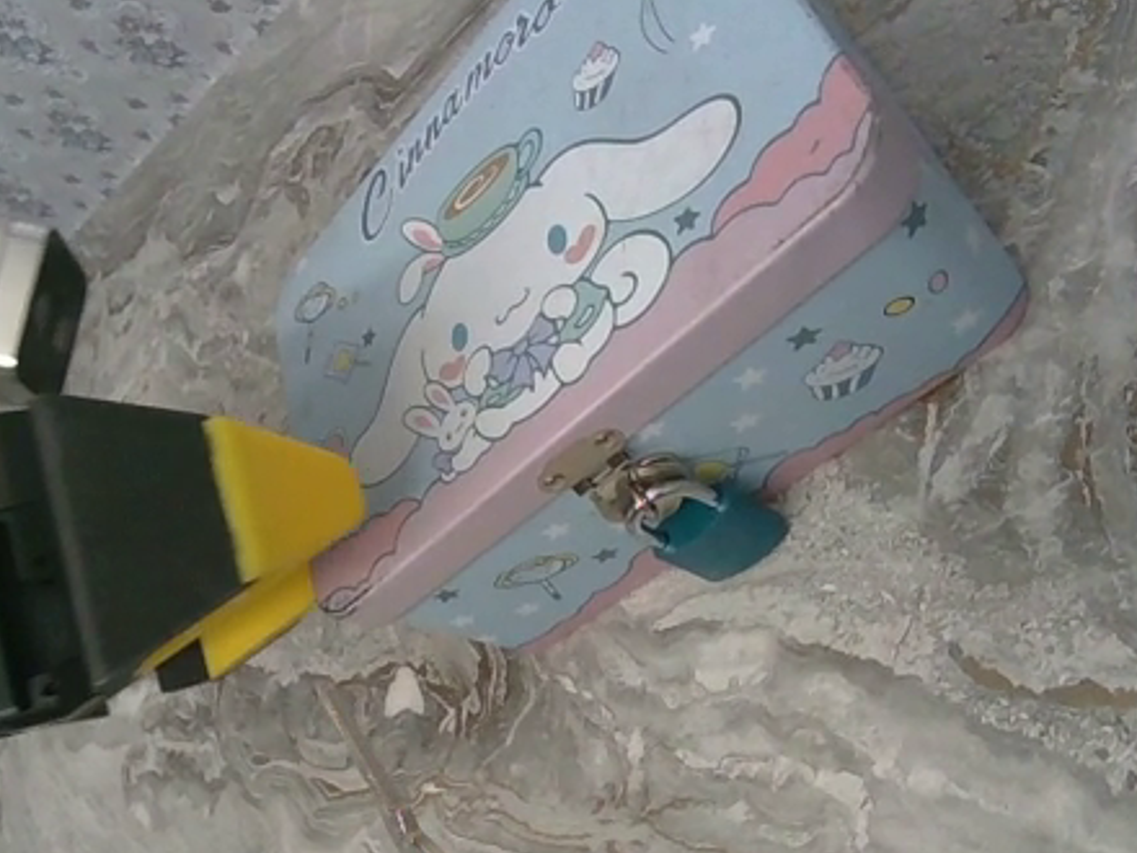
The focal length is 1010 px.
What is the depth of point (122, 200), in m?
0.727
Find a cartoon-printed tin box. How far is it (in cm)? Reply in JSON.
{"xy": [655, 259], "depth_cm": 20.0}
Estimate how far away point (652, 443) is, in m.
0.223
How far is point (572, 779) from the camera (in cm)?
28.9
